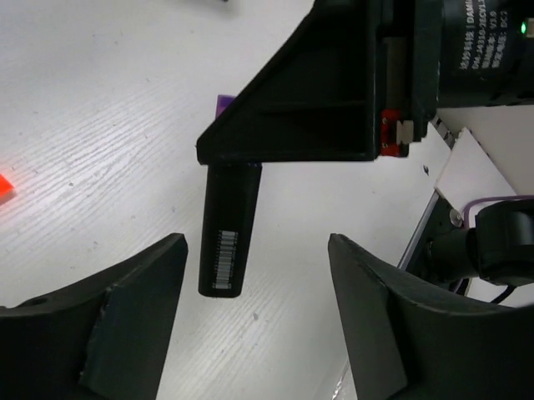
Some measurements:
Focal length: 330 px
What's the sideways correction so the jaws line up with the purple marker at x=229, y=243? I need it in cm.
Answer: left: 1.4
